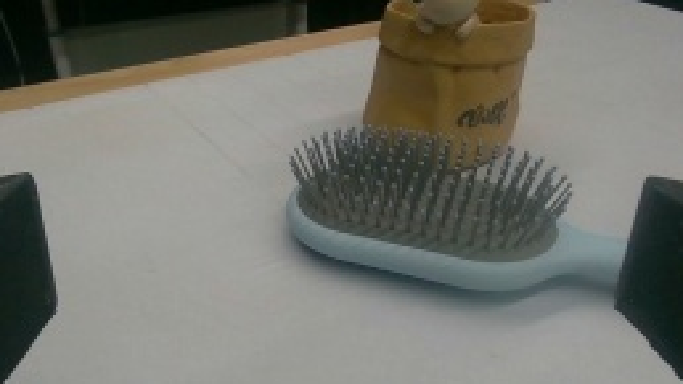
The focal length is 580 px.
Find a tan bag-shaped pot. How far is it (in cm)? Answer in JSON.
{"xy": [446, 91], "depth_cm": 27.7}
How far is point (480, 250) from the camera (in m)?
0.22
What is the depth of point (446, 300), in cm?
22.6
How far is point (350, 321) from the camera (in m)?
0.22
